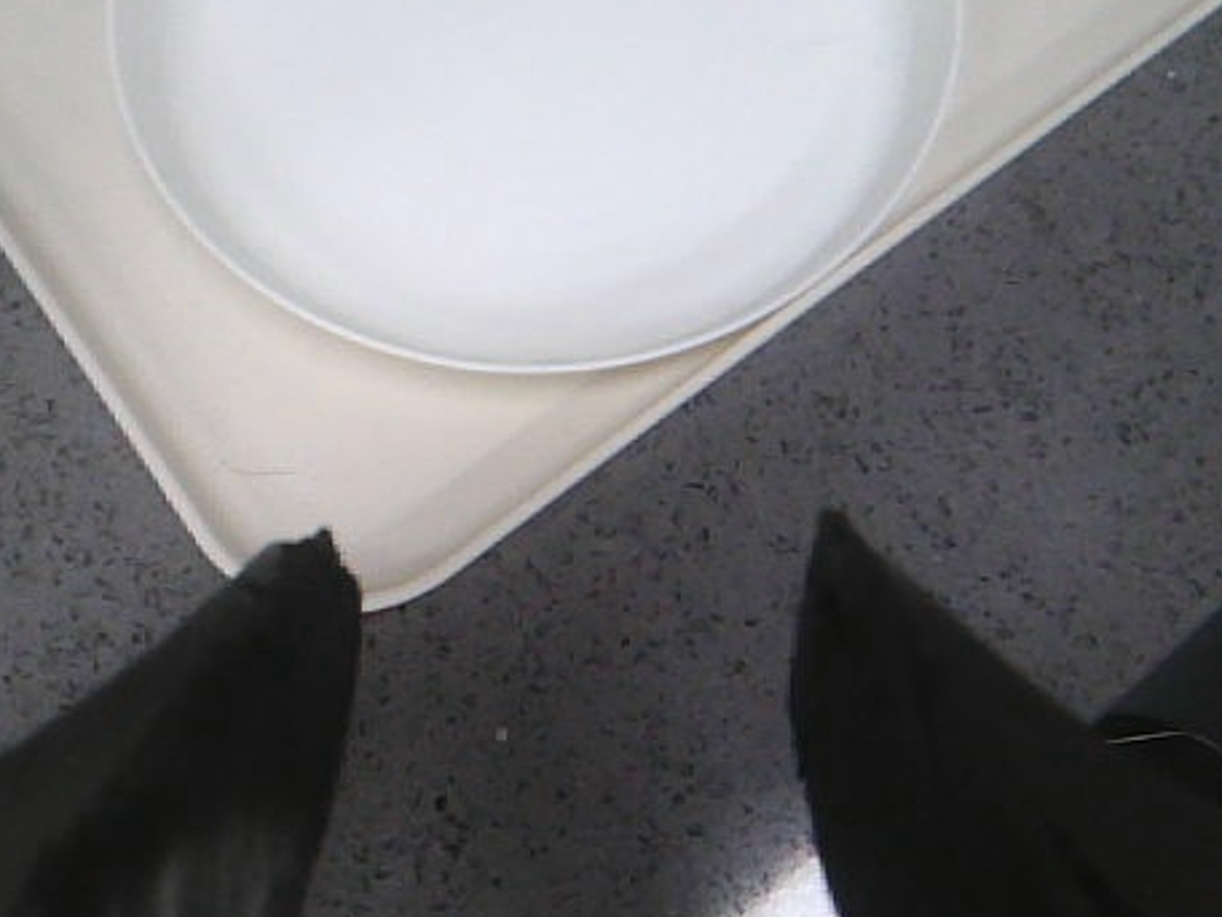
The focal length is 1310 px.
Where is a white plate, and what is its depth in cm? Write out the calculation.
Pixel: (529, 60)
Endpoints: (113, 61), (952, 61)
Apparent size = 952 − 113 = 839 px
True size ≈ 18.3 cm
Depth = focal length × true size ÷ apparent size = 1310 × 18.3 ÷ 839 = 28.6 cm
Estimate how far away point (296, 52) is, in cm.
30.6
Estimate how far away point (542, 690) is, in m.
0.254
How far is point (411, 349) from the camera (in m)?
0.266
